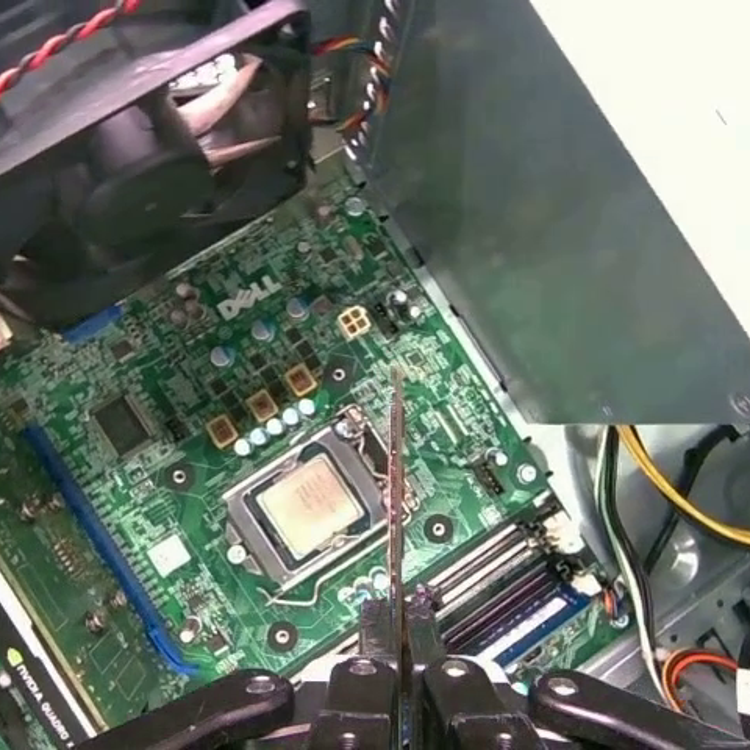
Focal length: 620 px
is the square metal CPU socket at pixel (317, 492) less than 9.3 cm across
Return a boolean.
True
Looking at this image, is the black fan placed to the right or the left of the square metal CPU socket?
Left
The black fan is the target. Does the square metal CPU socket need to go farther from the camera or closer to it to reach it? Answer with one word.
Closer
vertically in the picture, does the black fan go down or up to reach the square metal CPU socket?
Down
